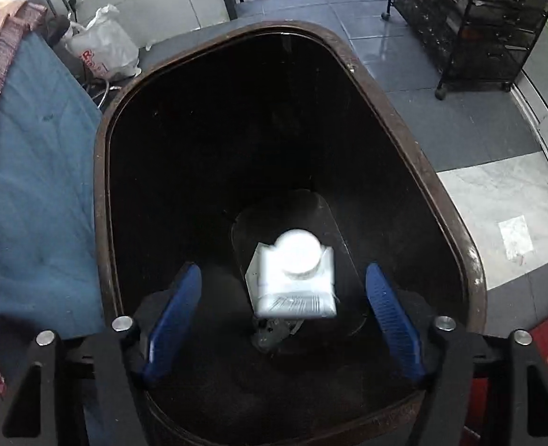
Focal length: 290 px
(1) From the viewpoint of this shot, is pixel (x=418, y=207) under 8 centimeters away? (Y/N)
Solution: N.
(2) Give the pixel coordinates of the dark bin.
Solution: (x=394, y=202)
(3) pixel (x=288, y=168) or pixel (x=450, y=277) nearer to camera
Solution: Pixel (x=450, y=277).
